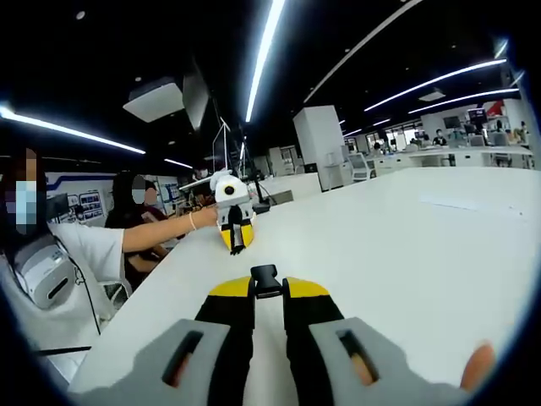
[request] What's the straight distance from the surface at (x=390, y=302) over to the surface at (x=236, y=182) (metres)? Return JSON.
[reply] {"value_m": 0.345}
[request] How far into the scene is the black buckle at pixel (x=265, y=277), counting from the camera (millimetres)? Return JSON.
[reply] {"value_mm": 119}
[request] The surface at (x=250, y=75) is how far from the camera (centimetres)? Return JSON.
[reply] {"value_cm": 271.0}
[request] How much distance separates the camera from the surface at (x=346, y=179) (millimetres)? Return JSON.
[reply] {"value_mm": 3689}
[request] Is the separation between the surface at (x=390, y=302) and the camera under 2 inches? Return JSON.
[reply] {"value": false}
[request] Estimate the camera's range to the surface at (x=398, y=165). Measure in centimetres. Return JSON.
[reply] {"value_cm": 213.3}
